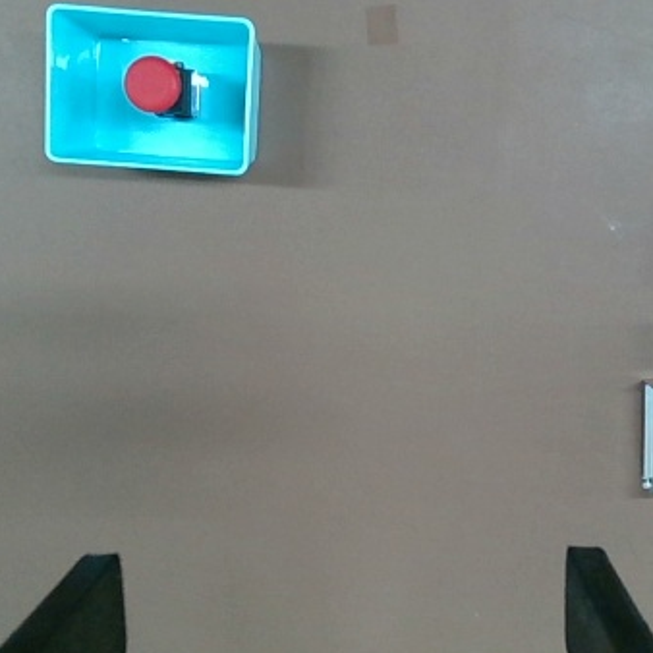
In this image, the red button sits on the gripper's left.
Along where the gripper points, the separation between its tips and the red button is thirty-six centimetres.
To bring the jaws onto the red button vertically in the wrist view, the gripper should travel seventeen centimetres up.
